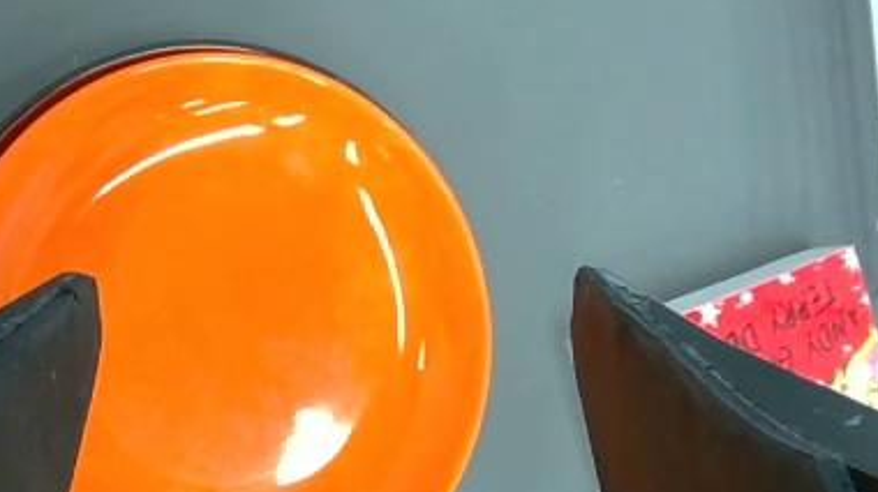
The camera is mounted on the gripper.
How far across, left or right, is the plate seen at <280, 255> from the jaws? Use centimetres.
Left by 1.4 cm
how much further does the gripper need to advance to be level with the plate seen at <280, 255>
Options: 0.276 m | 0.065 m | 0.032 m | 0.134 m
0.065 m
